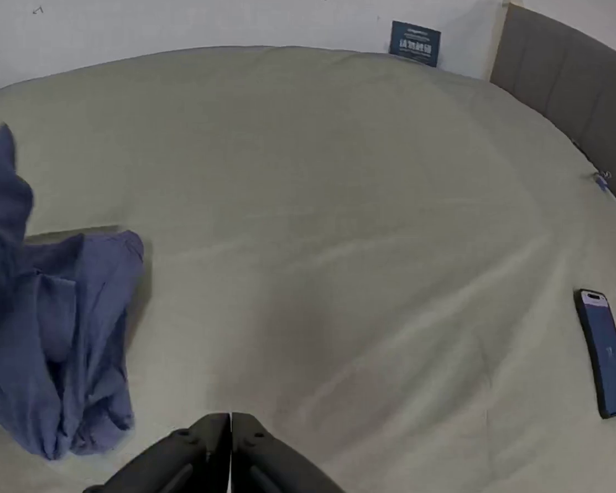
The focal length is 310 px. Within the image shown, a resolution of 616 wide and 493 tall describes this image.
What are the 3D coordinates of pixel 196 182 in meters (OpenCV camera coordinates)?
(-0.118, -0.072, 0.323)

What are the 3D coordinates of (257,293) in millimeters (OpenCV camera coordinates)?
(-39, 37, 241)

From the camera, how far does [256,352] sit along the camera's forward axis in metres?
0.209

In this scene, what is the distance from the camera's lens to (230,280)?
0.245 meters

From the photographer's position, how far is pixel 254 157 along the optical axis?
14.40 inches

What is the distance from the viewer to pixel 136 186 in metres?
0.311

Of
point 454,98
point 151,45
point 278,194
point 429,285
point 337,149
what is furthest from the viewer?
point 151,45

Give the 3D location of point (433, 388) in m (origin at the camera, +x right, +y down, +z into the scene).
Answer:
(0.097, 0.098, 0.207)

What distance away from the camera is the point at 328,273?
26.3 cm

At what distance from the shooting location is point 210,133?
40.1cm

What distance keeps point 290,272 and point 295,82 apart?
463mm

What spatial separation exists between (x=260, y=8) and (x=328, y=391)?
104.4 centimetres

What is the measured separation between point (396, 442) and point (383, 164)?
12.14 inches

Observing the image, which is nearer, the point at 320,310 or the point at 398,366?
the point at 398,366

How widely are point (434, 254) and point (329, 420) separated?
18.5cm

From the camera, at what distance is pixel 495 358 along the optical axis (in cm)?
22.9

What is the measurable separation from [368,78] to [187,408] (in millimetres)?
701

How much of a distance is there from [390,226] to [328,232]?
67 millimetres

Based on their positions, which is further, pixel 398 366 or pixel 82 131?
pixel 82 131

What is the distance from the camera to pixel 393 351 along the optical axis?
0.224 m

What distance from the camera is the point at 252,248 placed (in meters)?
0.270

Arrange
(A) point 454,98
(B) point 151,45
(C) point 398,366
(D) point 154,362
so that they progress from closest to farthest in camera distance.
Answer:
(D) point 154,362
(C) point 398,366
(A) point 454,98
(B) point 151,45

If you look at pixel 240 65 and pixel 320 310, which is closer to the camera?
pixel 320 310
